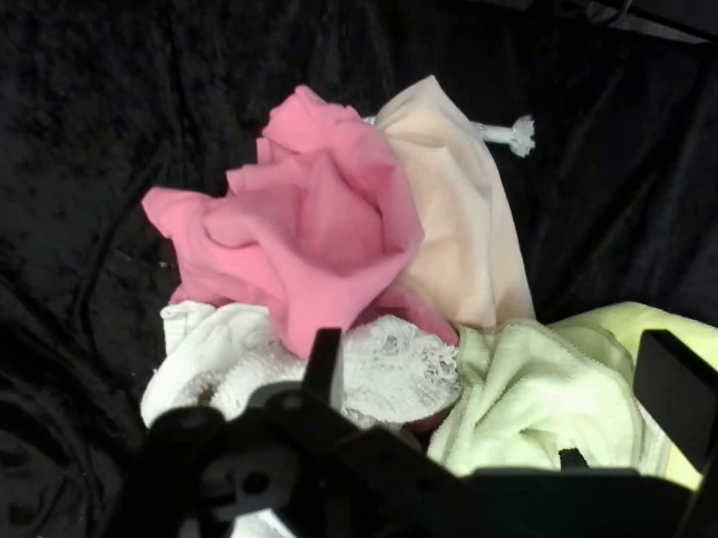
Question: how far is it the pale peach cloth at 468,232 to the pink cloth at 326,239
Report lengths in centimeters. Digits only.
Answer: 9.2

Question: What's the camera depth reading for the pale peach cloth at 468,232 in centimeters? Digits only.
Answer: 31.9

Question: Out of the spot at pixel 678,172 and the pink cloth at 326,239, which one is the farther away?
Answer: spot at pixel 678,172

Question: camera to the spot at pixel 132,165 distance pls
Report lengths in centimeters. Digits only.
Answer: 39.2

